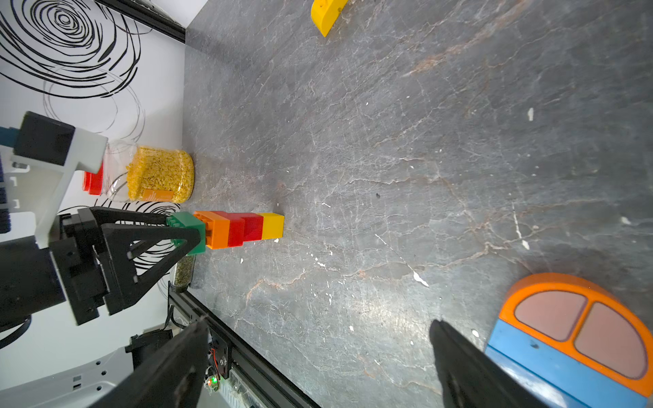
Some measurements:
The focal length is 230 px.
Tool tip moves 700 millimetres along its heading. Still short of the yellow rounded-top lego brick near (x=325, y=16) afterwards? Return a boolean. False
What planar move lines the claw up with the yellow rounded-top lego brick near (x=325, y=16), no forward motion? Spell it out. Right by four millimetres; up by one hundred fifty-six millimetres.
